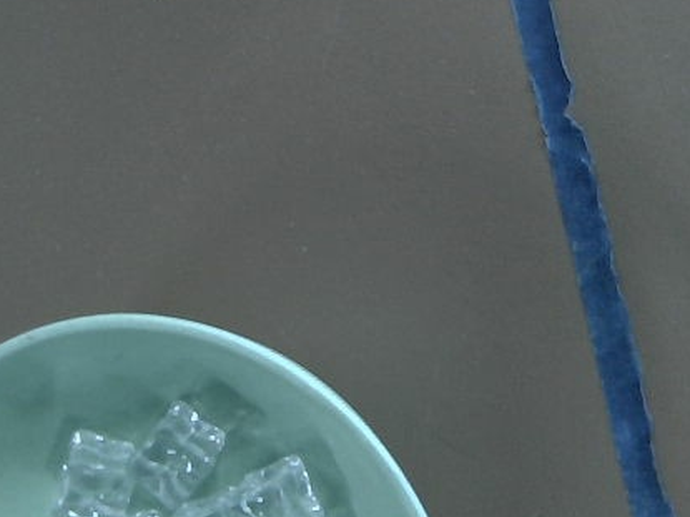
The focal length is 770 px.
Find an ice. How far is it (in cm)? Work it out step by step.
Position in the image: (177, 459)
Endpoints: (150, 492), (204, 421)
Span in pixels = sqrt((204 - 150)**2 + (492 - 421)**2) = 89 px
Real span ~ 2.5 cm
Distance from the camera = focal length * real span / span in pixels = 770 * 2.5 / 89 = 21.6 cm
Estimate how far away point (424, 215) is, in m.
0.205
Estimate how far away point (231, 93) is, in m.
0.217
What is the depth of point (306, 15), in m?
0.212
